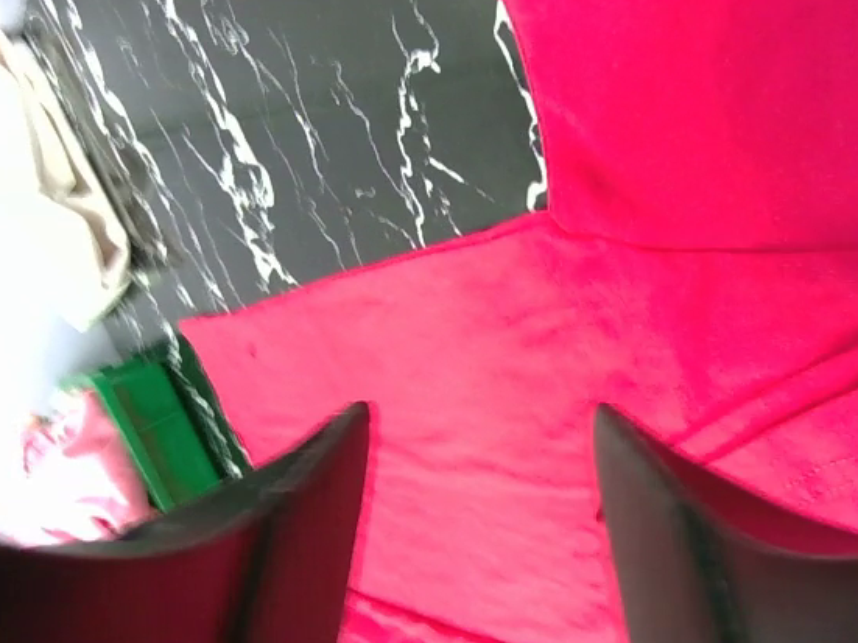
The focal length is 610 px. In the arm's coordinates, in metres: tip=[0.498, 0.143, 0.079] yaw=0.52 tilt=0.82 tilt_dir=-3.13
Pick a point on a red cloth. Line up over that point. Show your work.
Red cloth: pixel (759, 119)
Where the gripper would land: (619, 326)
Gap right in the picture ~ 0.031 m
Gap up in the picture ~ 0.065 m
Picture right, in the arm's axes = (cos(yaw), sin(yaw)) = (cos(0.52), sin(0.52)) = (0.868, 0.497)
Picture up, in the arm's axes = (-sin(yaw), cos(yaw)) = (-0.497, 0.868)
Move = gap right * picture right + gap up * picture up = 0.031 * (0.868, 0.497) + 0.065 * (-0.497, 0.868) = (-0.005, 0.072) m
New position = tip + move = (0.498, 0.143) + (-0.005, 0.072) = (0.493, 0.215) m
Distance to move = sqrt((-0.005)**2 + 0.072**2) = 0.072 m
Lined up before moving (within 0.02 m)? 0.072 >= 0.02, so no
